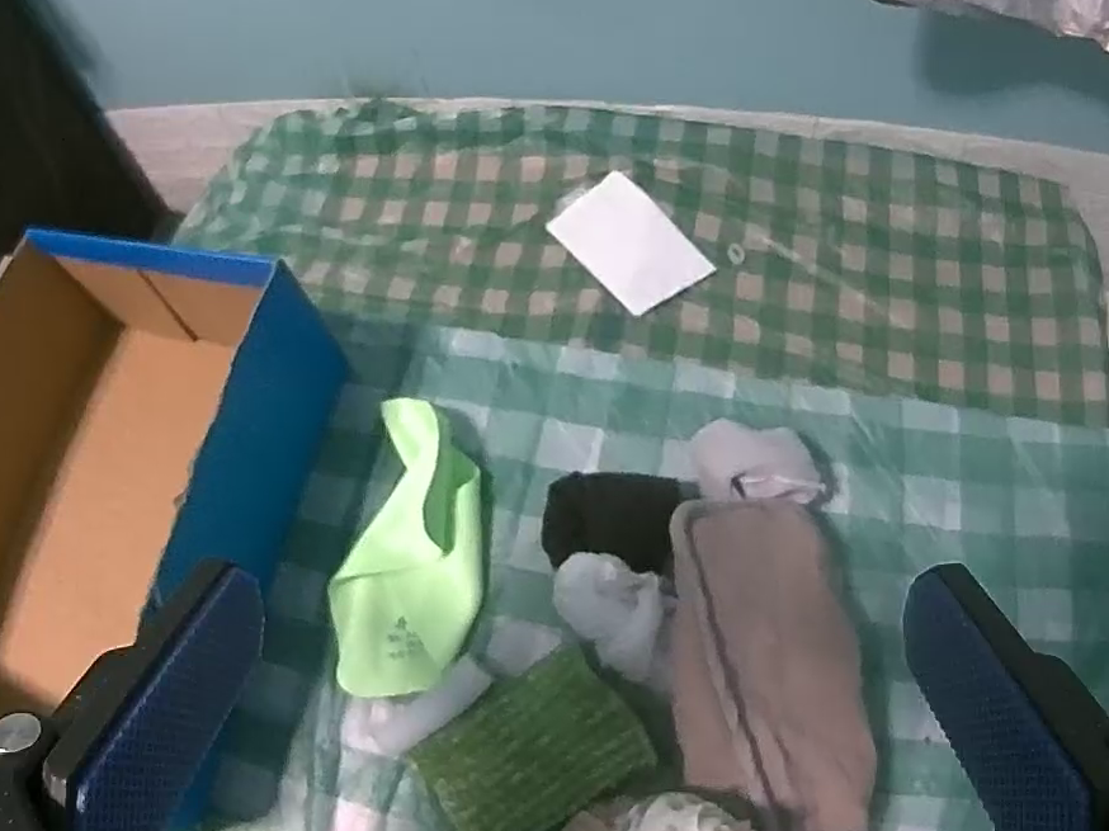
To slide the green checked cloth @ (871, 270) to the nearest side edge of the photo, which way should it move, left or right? right
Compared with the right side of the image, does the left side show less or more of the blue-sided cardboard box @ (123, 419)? more
